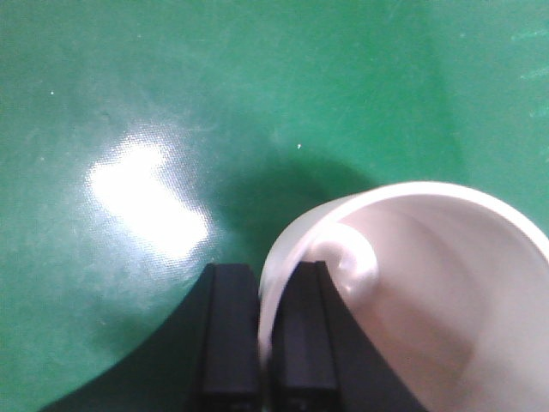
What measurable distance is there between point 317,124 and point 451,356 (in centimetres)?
11.7

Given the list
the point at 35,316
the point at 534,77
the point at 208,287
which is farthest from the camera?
the point at 534,77

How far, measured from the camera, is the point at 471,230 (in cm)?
12.0

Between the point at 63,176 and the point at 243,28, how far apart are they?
0.11 metres

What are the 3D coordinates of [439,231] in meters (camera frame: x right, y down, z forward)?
(0.056, 0.014, 0.136)

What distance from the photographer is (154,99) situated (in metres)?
0.20

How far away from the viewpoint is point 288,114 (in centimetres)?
20.8

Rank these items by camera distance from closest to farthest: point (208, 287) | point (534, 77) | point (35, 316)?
point (208, 287) → point (35, 316) → point (534, 77)

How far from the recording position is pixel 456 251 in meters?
0.14

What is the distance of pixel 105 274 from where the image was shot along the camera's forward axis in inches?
7.87

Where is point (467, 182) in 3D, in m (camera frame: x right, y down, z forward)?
(0.100, -0.003, 0.212)

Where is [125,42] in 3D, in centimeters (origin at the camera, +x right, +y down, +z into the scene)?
(-6.7, -7.0, 20.5)

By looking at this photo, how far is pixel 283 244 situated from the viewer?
0.366 ft

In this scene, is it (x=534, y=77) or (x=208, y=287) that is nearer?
(x=208, y=287)

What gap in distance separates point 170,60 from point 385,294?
14.6 cm

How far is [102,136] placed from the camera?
0.20 metres

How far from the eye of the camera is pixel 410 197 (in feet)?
0.35

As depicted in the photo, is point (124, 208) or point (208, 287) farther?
point (124, 208)

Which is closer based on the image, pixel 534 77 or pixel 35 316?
pixel 35 316

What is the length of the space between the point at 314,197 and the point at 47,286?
0.13 meters

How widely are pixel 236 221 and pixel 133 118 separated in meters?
0.07

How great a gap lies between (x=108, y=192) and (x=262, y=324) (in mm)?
137

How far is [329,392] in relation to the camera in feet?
0.23
